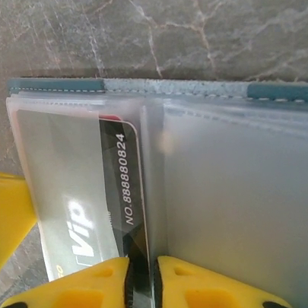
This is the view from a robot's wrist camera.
[request] What vertical jog, in the gripper's own frame, puts the fingertips in line with the dark credit card at (118, 194) in mm?
[reply] 24 millimeters up
[request] How far to go forward till I'm level with the dark credit card at (118, 194) in mm?
[reply] approx. 6 millimeters
